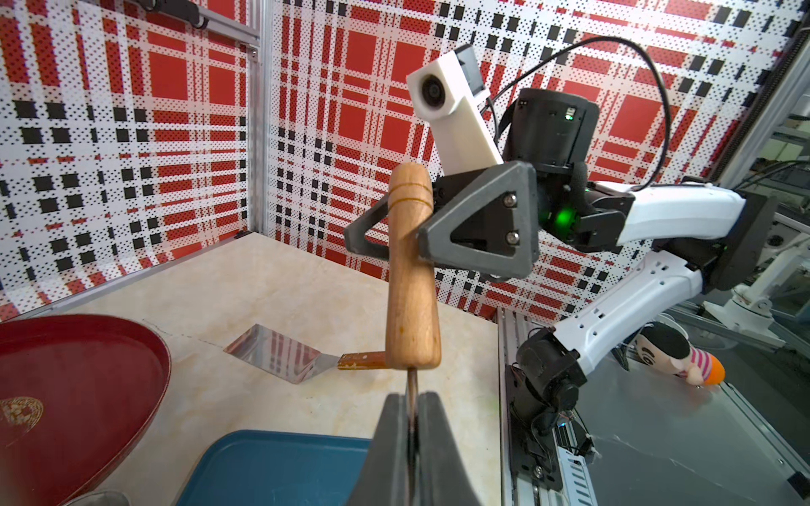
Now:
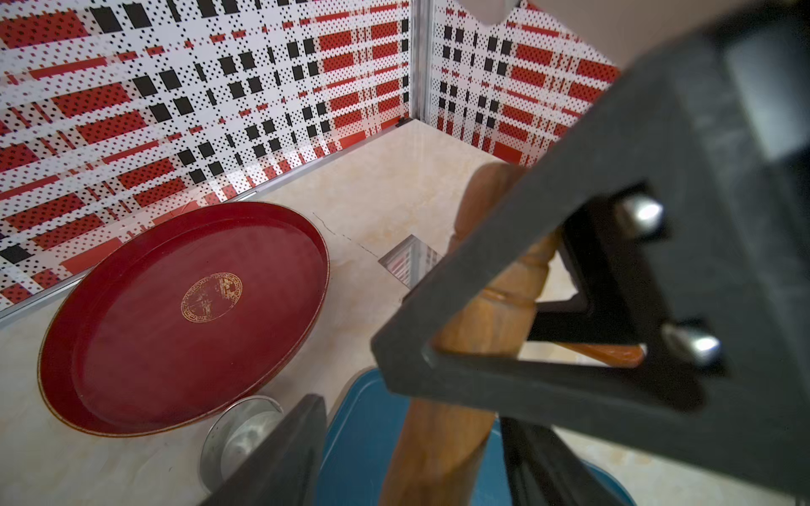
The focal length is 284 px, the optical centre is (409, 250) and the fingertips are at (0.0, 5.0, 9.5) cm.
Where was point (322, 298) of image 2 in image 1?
[163, 394]
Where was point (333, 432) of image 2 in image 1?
[185, 503]
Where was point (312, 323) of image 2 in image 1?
[149, 420]
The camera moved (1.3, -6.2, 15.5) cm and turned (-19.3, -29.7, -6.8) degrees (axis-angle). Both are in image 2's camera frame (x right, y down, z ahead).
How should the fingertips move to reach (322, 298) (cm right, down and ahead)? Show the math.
Same point in image 1: (163, 394)
Lens distortion: small, but non-square pixels can throw off triangulation
Estimated depth: about 33.7 cm
Right of the camera: about -10.3 cm
Down from the camera: about 5.4 cm
Offset = (right, down, depth) - fingertips = (-10.3, 5.4, 33.7) - (0.0, 5.0, 9.5) = (-10.3, 0.4, 24.2) cm
Is that point where the fingertips would close? no
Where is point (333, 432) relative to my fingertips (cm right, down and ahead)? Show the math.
Same point in image 1: (185, 503)
Lens distortion: small
Without the rotation = (185, 503) rotated by (19.3, 29.7, 6.8) degrees = (371, 326)
Parallax in y = 326 - 432 = -106 px
Pixels from centre = 326 - 250 = 76 px
Depth = (focal length * move down - pixels from centre * move ahead) / parallax = (284 * (-6.2) - 76 * 15.5) / (-106) = (-1760.8 - 1178) / (-106) = -2938.8 / (-106) = 27.7 cm
Right of the camera: about -7.4 cm
Down from the camera: about 16.7 cm
Offset = (right, down, depth) - fingertips = (-7.4, 16.7, 27.7) - (0.0, 5.0, 9.5) = (-7.4, 11.7, 18.2) cm
Is that point where the fingertips would close? no
